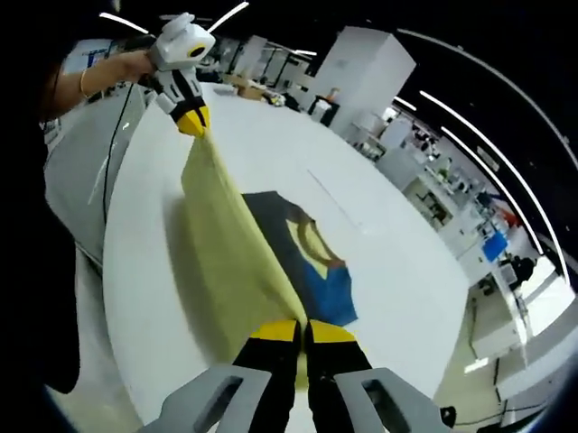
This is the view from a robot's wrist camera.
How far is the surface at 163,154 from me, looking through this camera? Around 38.1 centimetres.
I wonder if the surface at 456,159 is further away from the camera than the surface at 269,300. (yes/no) Yes.
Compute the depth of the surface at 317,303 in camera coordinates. Close to 29.7 centimetres.
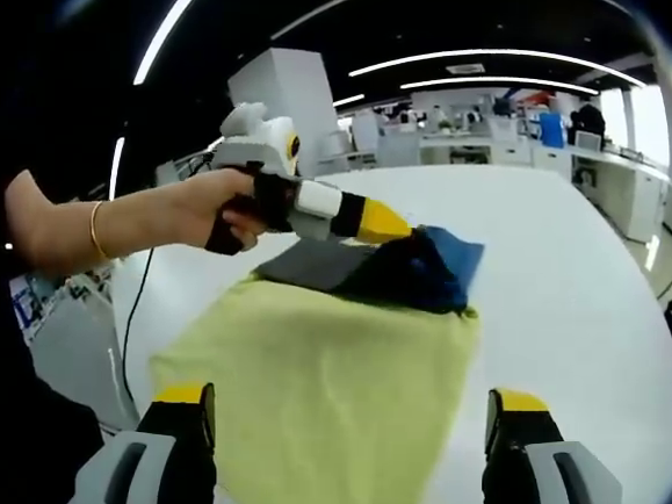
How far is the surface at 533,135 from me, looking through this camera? Around 378.5 centimetres.
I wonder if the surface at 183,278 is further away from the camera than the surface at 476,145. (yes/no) No.
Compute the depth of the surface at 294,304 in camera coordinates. Close to 30.4 centimetres.
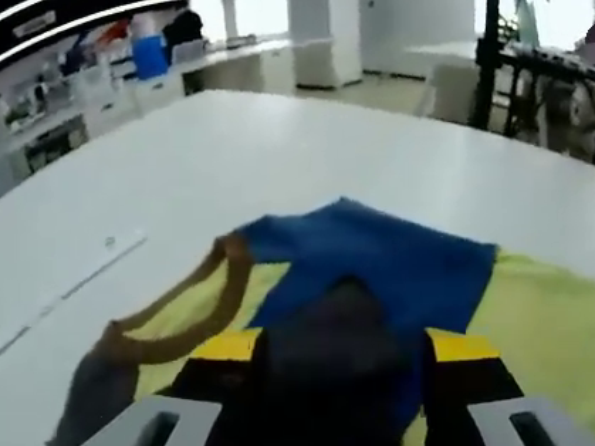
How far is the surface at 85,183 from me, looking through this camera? Around 42.5 centimetres.
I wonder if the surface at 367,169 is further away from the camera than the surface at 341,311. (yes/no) Yes.
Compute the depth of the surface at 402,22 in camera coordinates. Close to 354.5 centimetres.
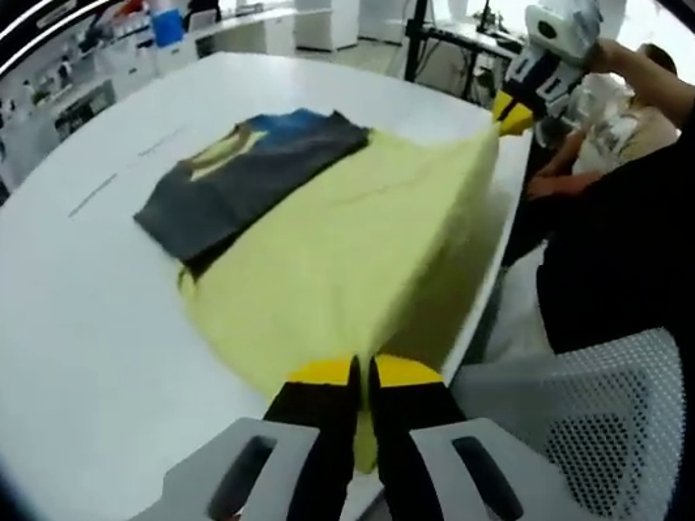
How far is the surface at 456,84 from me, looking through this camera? Around 211.2 centimetres.
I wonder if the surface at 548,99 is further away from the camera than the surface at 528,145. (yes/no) No.
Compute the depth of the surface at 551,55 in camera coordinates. Close to 17.6 centimetres.
